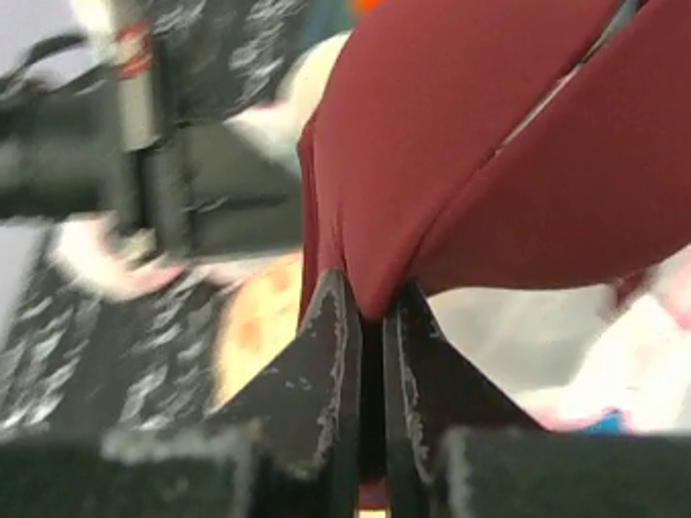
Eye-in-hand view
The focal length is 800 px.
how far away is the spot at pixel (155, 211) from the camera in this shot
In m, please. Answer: 0.336 metres
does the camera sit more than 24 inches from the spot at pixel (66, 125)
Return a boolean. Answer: False
